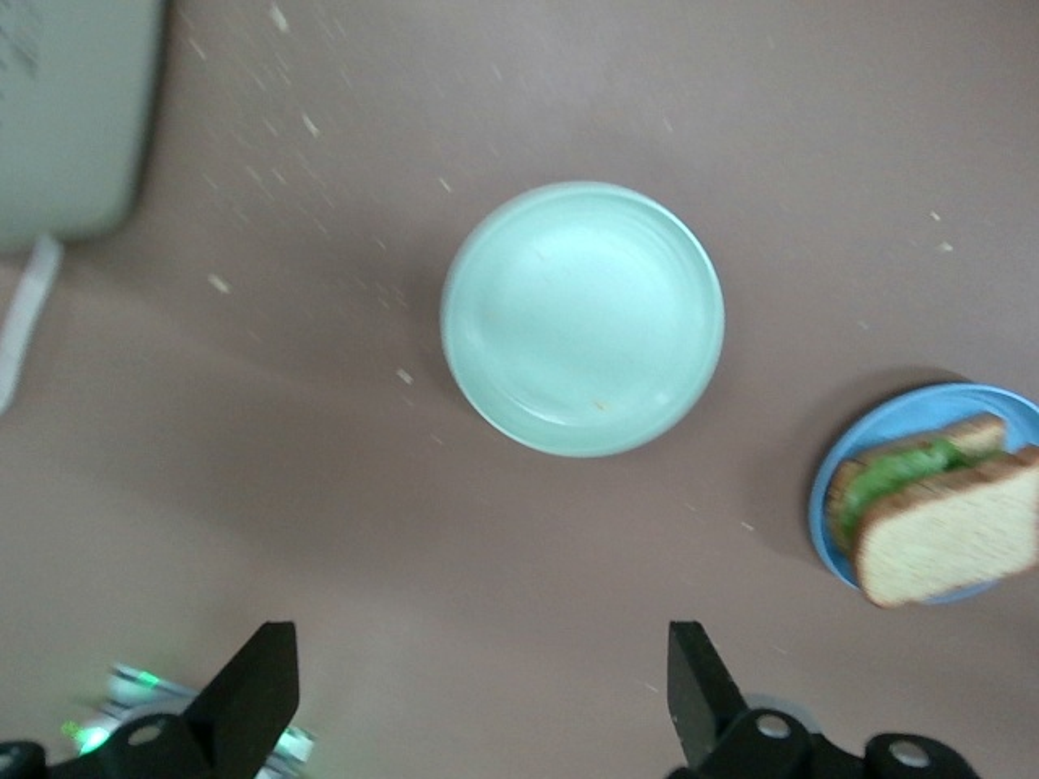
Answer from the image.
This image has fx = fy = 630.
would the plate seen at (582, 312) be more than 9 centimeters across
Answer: Yes.
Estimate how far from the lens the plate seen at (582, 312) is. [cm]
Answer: It's roughly 46.6 centimeters from the lens.
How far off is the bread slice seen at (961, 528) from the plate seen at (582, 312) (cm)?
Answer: The distance is about 32.4 centimeters.
